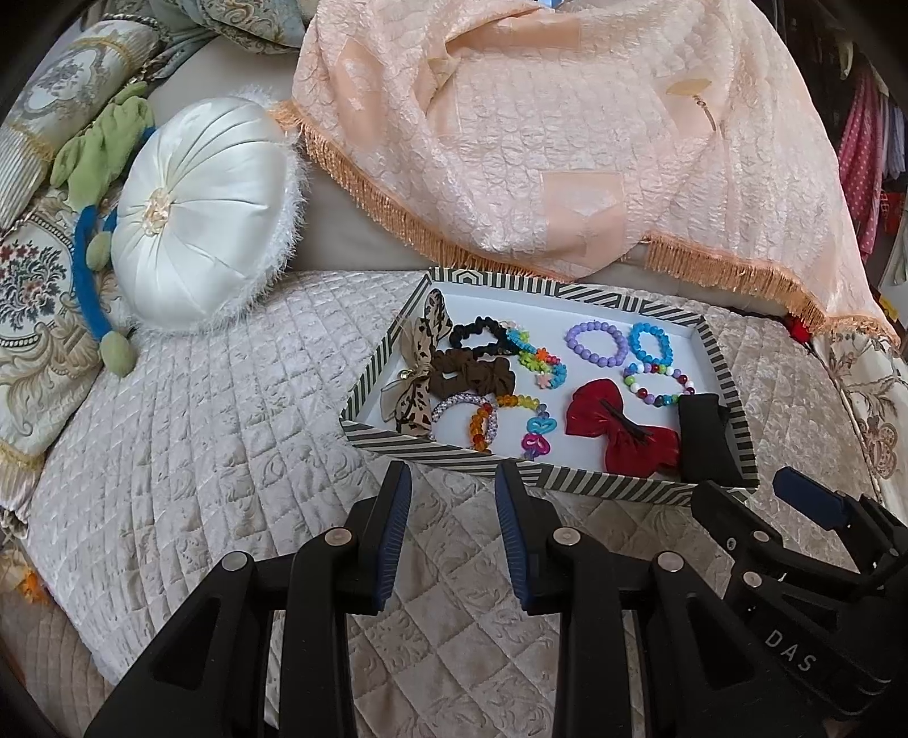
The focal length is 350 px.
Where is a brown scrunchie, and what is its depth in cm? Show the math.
Position in the image: (487, 377)
Endpoints: (430, 375), (509, 369)
Size in pixels = √((509 - 430)² + (375 - 369)²) = 79 px
Actual size ≈ 6.8 cm
Distance from the camera = focal length · actual size / size in pixels = 350 · 6.8 / 79 = 30.1 cm
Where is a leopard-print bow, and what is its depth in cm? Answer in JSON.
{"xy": [408, 419], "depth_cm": 24.6}
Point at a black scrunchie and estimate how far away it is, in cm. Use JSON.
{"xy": [503, 347], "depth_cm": 31.8}
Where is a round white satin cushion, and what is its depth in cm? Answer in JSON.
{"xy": [203, 234], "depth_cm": 32.5}
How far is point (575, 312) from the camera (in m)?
0.379
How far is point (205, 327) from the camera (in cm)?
37.7
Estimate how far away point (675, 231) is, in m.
0.351
